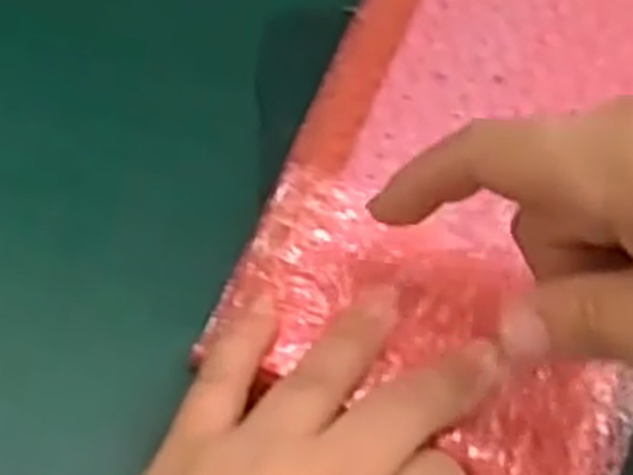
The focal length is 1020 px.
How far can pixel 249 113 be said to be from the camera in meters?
0.386

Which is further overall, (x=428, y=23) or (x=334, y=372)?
(x=428, y=23)

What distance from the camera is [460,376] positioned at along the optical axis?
0.977 ft

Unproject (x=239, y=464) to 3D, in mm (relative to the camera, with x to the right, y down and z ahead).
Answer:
(-20, 58, 262)

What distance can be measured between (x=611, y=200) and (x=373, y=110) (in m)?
0.137

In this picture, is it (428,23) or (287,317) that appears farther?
(428,23)

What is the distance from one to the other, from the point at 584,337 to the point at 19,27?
24.2 cm

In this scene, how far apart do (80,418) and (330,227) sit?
99 mm

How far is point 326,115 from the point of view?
363mm

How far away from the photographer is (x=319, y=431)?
0.274 metres

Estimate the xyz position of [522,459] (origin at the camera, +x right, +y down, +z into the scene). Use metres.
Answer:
(0.059, 0.065, 0.312)

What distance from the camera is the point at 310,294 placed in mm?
322

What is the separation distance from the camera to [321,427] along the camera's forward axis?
0.903ft

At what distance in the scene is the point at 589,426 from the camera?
32.3 cm

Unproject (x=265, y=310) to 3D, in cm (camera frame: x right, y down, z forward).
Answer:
(-1.6, 2.2, 31.1)

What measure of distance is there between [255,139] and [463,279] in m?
0.097

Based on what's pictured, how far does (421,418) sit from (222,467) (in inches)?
2.28

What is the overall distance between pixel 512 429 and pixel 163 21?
20.4 cm

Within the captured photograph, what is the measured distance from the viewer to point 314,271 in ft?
1.062

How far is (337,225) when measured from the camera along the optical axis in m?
0.327
